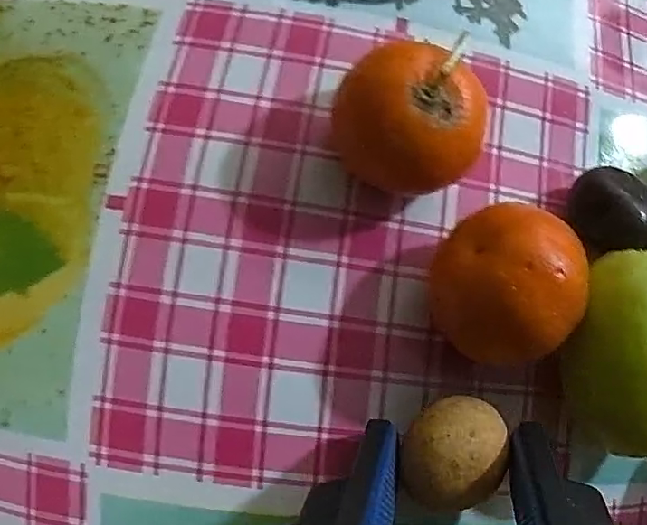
Operator: How far is it from pixel (575, 267) over to pixel (562, 233) (centimeters)?
Robot: Around 0.8 cm.
Operator: Let me know the depth of pixel (377, 276). Report lengths in centimeters.
Robot: Close to 13.2 cm.
Operator: Which one is closer up, pixel (562, 233) or pixel (181, 189)?
Robot: Pixel (562, 233) is in front.
Operator: Check whether pixel (575, 267) lies at a greater depth than pixel (558, 417). Yes or no?
Robot: No.
Operator: the depth at pixel (137, 271) (centimeters)?
Robot: Somewhere near 12.6 cm.
Operator: Straight-line distance, pixel (137, 271) to pixel (558, 417) (centimeters)?
Robot: Estimated: 11.1 cm.
